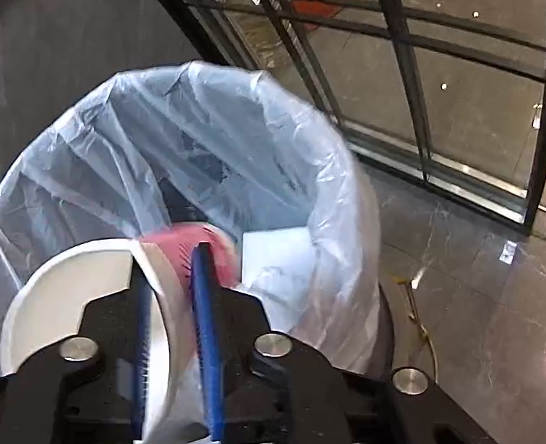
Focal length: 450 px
> The trash bin at (335, 243) is how far from the camera? Measure in millimeters.
169mm
> The white paper cup at (53, 298) is how far from the camera? Measure in millimeters.
128mm
> The spot at pixel (292, 161) is how far from the camera? Measure in millimeters.
230mm
